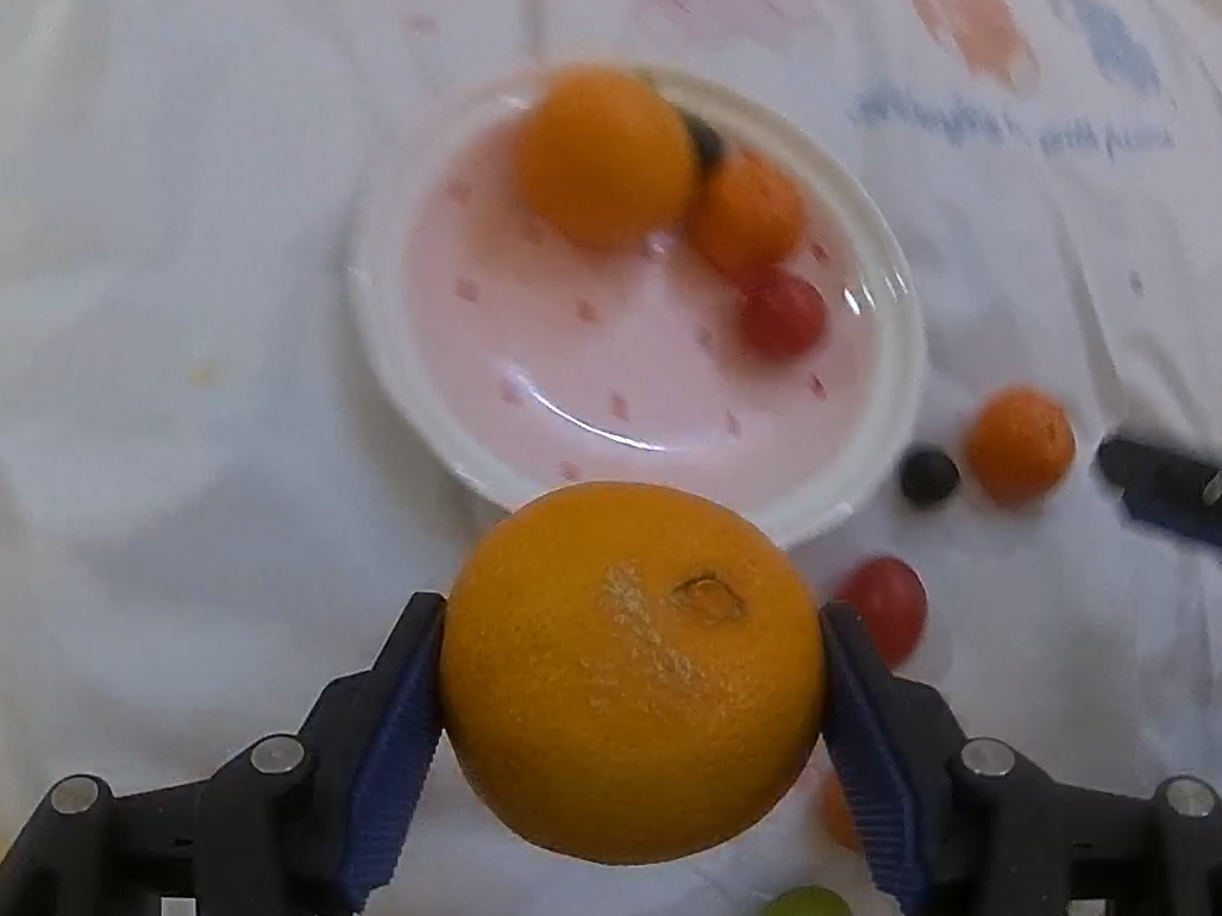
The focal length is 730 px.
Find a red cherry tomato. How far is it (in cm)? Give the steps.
Pixel: (784, 313)
Edges: (741, 345), (820, 293)
Size in pixels = √((820 - 741)² + (345 - 293)²) = 95 px
Real size ≈ 3.3 cm
Depth = focal length × real size / size in pixels = 730 × 3.3 / 95 = 25.4 cm
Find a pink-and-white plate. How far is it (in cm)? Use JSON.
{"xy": [508, 402], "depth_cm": 23.0}
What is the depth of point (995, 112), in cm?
33.6
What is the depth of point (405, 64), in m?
0.26
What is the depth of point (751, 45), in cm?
31.1
